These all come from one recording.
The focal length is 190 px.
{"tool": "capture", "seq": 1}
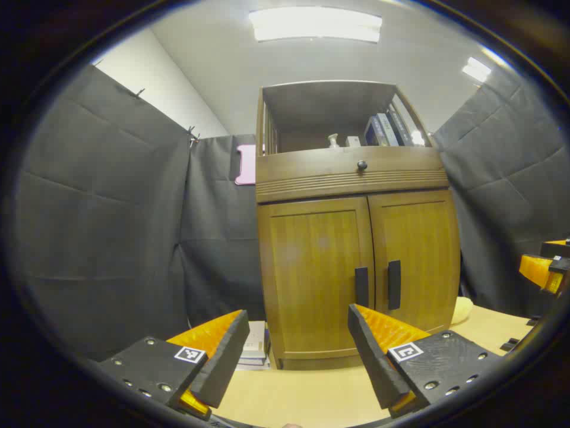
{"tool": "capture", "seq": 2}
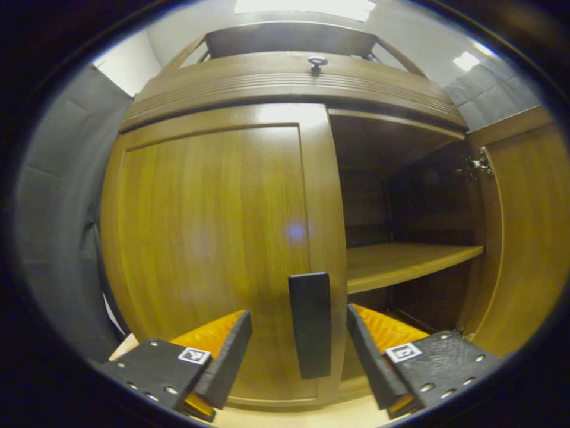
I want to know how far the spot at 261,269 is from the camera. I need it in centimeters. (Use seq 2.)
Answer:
Around 15.3 cm.
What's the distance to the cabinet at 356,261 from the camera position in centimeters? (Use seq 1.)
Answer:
About 30.5 cm.
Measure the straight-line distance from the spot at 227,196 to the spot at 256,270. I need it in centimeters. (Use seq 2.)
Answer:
~7.6 cm
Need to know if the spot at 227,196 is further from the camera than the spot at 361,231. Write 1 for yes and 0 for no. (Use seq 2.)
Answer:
0
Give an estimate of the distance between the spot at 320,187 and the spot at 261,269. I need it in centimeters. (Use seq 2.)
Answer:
Approximately 9.5 cm.
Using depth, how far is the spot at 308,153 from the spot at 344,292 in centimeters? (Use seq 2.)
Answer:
Roughly 14.7 cm in a straight line.
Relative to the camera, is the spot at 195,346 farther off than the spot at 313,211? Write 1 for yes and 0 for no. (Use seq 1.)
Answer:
0
